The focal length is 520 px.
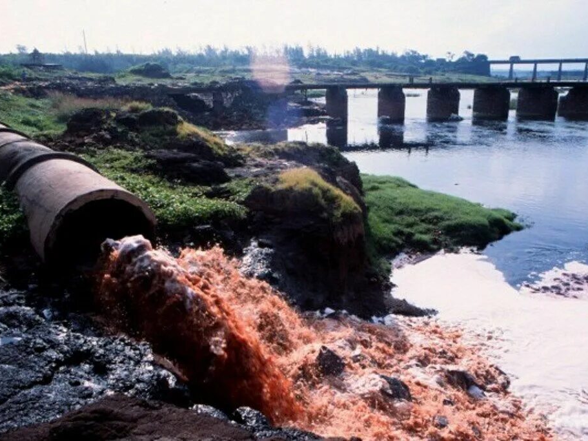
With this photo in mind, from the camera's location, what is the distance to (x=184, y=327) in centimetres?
794

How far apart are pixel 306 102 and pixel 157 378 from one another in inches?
2839

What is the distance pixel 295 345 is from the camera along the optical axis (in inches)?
415

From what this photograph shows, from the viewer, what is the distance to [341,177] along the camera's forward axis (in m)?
19.8

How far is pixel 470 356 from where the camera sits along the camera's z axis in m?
12.3

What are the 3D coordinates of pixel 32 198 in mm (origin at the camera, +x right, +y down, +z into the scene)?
(-5228, -439, 10452)

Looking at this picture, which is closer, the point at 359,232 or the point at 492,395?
the point at 492,395

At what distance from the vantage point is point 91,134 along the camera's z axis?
20.2m

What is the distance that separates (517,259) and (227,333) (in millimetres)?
14564

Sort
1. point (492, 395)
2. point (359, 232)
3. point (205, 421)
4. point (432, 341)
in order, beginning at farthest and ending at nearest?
point (359, 232), point (432, 341), point (492, 395), point (205, 421)

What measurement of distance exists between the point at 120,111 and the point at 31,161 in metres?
12.2

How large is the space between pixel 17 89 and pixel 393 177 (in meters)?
32.9

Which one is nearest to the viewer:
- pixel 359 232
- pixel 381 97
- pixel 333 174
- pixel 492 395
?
pixel 492 395

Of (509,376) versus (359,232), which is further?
(359,232)

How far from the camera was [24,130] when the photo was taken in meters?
22.8

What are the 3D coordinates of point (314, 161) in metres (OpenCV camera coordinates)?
(0.83, -2.43, 21.36)

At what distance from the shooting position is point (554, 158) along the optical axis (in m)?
39.7

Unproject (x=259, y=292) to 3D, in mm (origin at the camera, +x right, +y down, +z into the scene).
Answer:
(-785, 1617, 11663)

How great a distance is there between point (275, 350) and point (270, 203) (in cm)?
588

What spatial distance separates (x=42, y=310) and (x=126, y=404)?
3.14 m

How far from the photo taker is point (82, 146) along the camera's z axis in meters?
18.6

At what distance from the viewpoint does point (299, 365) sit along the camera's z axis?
9.72 m

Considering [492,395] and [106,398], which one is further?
[492,395]
